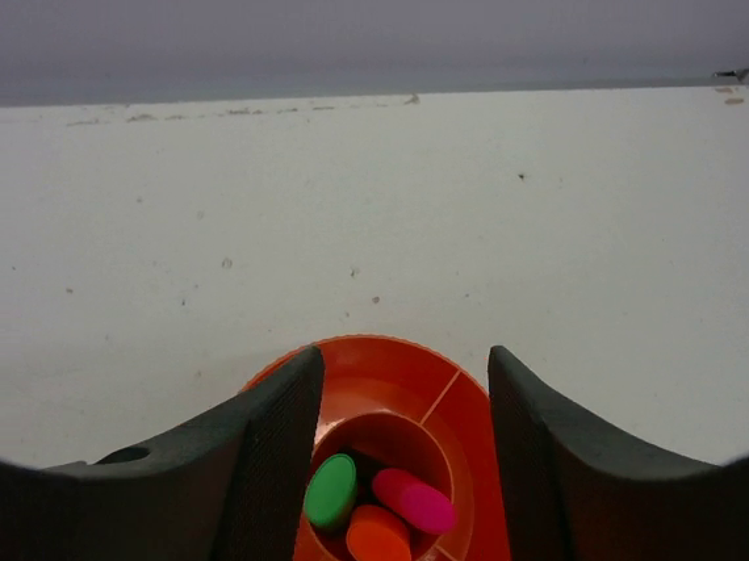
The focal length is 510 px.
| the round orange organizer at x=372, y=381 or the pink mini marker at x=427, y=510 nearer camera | The pink mini marker |
